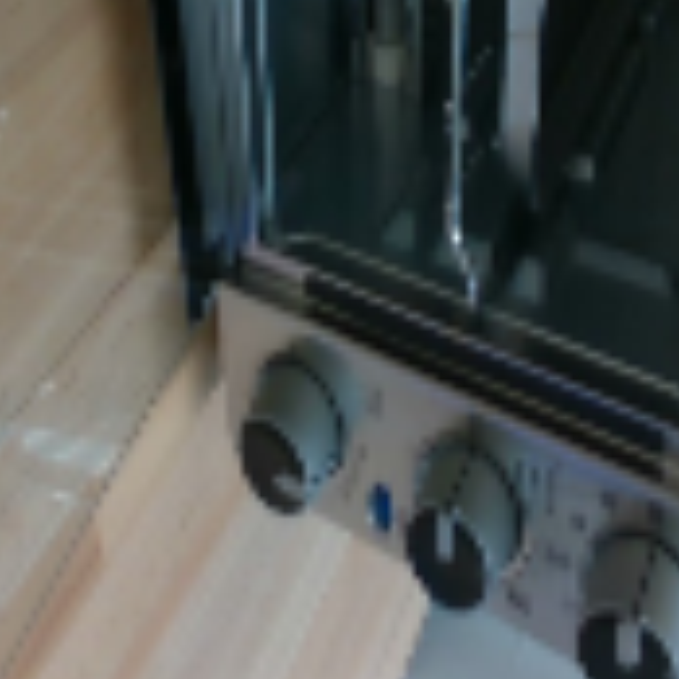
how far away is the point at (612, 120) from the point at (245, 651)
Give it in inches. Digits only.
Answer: 10.0
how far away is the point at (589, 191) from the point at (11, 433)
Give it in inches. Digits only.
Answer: 8.0
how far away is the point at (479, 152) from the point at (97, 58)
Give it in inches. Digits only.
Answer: 4.9
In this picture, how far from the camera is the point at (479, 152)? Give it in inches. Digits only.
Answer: 12.7
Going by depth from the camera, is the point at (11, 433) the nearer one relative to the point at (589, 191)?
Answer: Yes
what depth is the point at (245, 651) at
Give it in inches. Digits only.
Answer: 18.7
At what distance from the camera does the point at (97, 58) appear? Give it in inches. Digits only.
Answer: 11.5
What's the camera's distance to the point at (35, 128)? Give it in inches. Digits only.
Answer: 10.8
